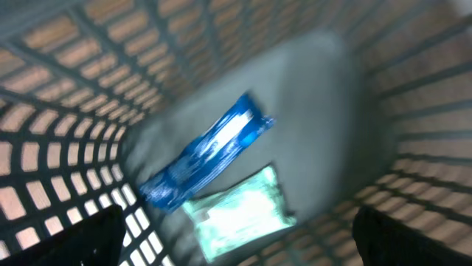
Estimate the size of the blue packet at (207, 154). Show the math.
True size ≈ 18.5 cm
Edges: (153, 203), (259, 109)
Apparent size = √((259 − 153)² + (203 − 109)²) = 142 px
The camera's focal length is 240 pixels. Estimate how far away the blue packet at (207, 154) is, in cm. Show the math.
Depth = focal length × true size / apparent size = 240 × 18.5 / 142 = 31.3 cm
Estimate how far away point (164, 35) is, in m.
0.182
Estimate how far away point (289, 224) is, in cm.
31.1
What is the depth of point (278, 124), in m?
0.337
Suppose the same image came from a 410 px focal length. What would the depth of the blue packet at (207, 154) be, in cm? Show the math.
Depth = focal length × true size / apparent size = 410 × 18.5 / 142 = 53.4 cm
